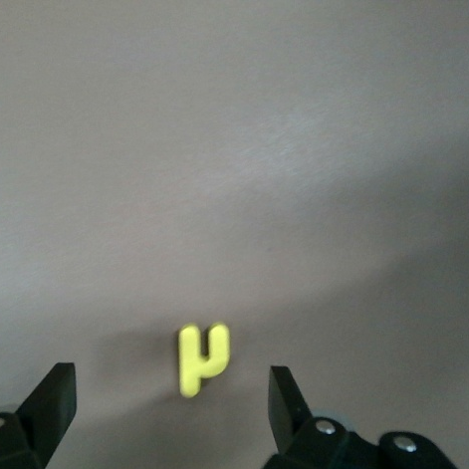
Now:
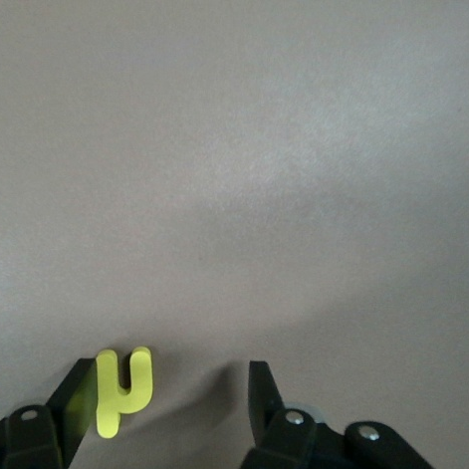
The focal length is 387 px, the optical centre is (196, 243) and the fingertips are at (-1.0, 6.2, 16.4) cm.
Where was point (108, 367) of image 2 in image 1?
[190, 339]
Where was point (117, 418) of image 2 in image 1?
[198, 381]
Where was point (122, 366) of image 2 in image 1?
[203, 337]
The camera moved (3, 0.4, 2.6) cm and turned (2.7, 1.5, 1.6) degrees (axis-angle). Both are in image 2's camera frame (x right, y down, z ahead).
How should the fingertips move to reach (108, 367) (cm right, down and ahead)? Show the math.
Match in image 1: (190, 339)
Lens distortion: small
With the camera's turn undone = (190, 339) rotated by (-2.7, -1.5, -1.6) degrees = (183, 359)
Parallax in x = 183 - 108 = 75 px
Pixels from centre = 183 - 196 = -13 px
Depth = (focal length * move right - pixels from centre * move ahead) / parallax = (387 * 3 - (-13) * 2.6) / 75 = (1161 - (-33.8)) / 75 = 1194.8 / 75 = 15.9 cm
Right of the camera = (x - centre x) * depth / focal length = (108 - 196) * 15.9 / 387 = -3.6 cm
Down from the camera = (y - centre y) * depth / focal length = (367 - 243) * 15.9 / 387 = 5.1 cm
From the fingertips = (right, down, depth) - fingertips = (-3.6, 5.1, 15.9) - (-1.0, 6.2, 16.4) = (-2.6, -1.1, -0.5) cm
Between the fingers? maybe
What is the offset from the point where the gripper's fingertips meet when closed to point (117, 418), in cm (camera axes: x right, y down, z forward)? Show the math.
Match in image 1: (198, 381)
Lens distortion: small
With the camera's turn undone = (198, 381) rotated by (-2.7, -1.5, -1.6) degrees = (192, 402)
Parallax in x = 192 - 117 = 75 px
Pixels from centre = 192 - 196 = -4 px
Depth = (focal length * move right - pixels from centre * move ahead) / parallax = (387 * 3 - (-4) * 2.6) / 75 = (1161 - (-10.4)) / 75 = 1171.4 / 75 = 15.6 cm
Right of the camera = (x - centre x) * depth / focal length = (117 - 196) * 15.6 / 387 = -3.2 cm
Down from the camera = (y - centre y) * depth / focal length = (418 - 243) * 15.6 / 387 = 7.1 cm
From the fingertips = (right, down, depth) - fingertips = (-3.2, 7.1, 15.6) - (-1.0, 6.2, 16.4) = (-2.2, 0.9, -0.8) cm
Between the fingers? maybe
